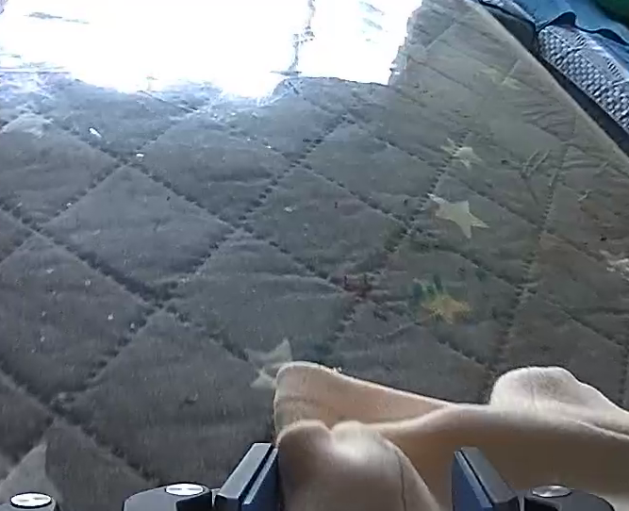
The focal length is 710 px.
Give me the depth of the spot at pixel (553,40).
That's 155.9 centimetres.
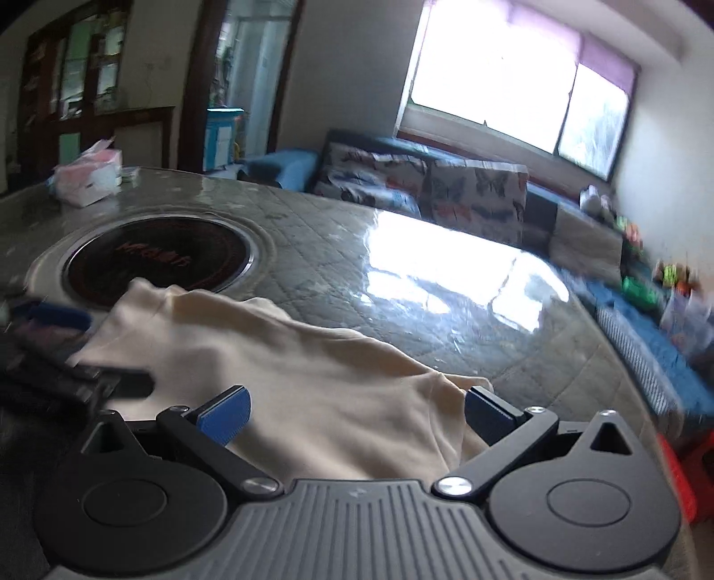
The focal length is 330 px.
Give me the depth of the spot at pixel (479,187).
That's 175.0 centimetres.
